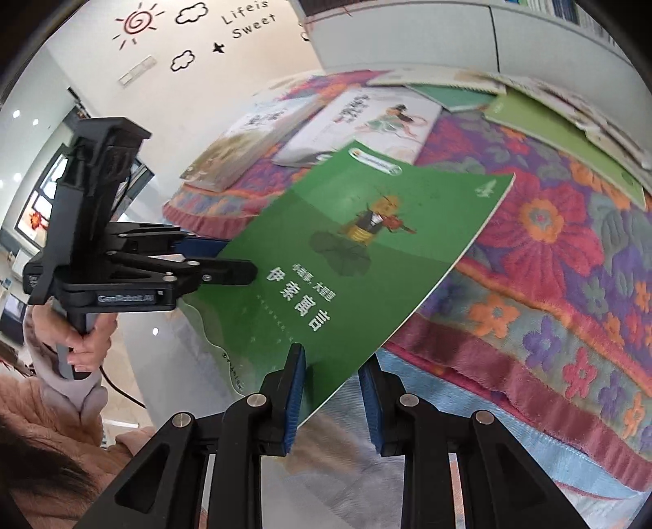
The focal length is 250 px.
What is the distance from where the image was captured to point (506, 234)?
0.138 m

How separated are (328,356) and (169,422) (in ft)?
0.277

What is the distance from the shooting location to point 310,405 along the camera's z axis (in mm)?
116

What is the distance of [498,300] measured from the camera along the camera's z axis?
123 millimetres

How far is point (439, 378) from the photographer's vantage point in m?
0.119

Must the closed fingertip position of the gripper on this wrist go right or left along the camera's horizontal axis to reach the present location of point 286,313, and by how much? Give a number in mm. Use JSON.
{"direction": "left", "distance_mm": 27}

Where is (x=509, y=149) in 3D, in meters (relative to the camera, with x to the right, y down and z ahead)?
(0.177, -0.137, 0.170)

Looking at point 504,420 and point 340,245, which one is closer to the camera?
point 504,420

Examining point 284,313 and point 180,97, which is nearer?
point 284,313

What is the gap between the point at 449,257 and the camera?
0.421ft

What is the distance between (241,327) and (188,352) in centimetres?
8.2

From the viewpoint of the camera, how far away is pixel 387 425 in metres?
0.069

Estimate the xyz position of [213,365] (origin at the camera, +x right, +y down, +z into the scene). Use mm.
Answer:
(-94, 63, 183)

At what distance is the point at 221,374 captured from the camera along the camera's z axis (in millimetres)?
171

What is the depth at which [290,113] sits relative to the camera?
0.305 m

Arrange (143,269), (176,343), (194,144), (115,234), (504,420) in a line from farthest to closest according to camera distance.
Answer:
(194,144) → (176,343) → (115,234) → (143,269) → (504,420)

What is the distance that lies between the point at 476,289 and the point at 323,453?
13.4 cm

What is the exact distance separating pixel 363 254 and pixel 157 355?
0.764ft

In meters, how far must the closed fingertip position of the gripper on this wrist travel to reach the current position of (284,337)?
0.033

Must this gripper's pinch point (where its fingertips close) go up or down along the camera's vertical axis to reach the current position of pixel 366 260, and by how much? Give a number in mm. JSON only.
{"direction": "up", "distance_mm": 53}

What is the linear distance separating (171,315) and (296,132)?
11.11 inches

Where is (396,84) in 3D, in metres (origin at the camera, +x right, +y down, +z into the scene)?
(0.106, -0.319, 0.285)

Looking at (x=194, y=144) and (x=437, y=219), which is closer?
(x=437, y=219)

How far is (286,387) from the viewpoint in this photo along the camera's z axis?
0.281 ft

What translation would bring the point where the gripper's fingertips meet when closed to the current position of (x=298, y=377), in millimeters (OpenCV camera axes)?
(-13, 1, -30)

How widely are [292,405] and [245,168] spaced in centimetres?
30.3

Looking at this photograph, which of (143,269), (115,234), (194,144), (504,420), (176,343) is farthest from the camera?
(194,144)
